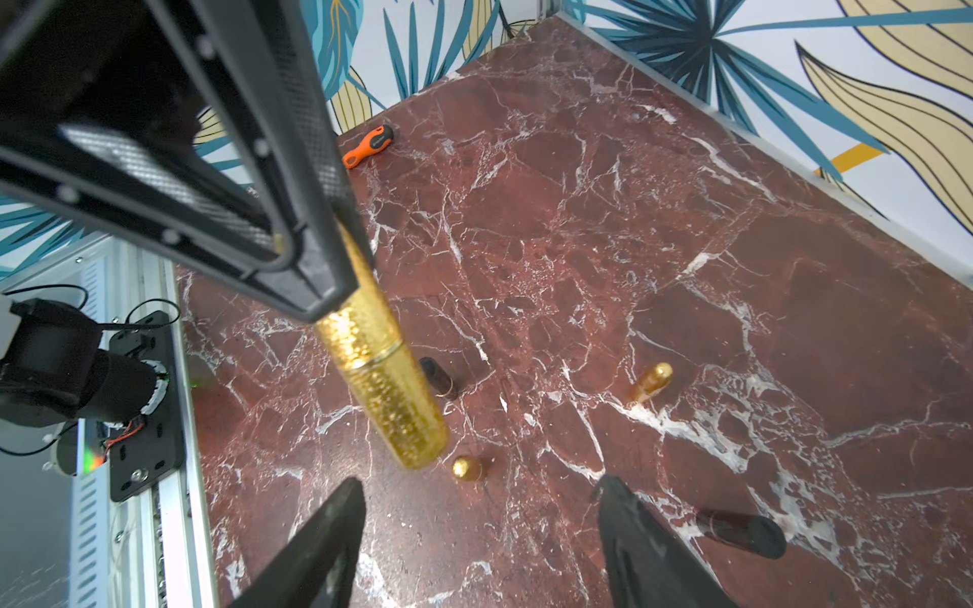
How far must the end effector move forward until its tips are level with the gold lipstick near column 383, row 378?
9 mm
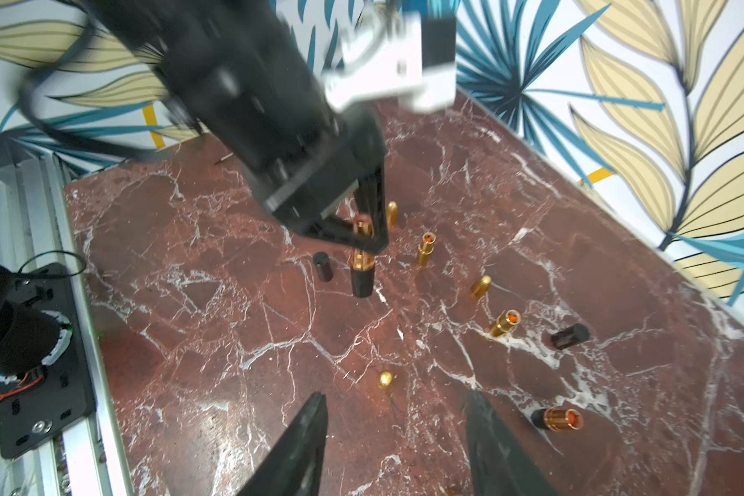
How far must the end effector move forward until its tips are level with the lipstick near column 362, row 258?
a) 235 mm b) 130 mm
b)
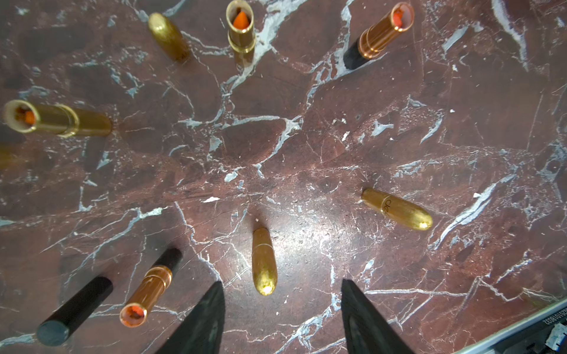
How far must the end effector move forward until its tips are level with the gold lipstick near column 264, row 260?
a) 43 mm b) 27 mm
a)
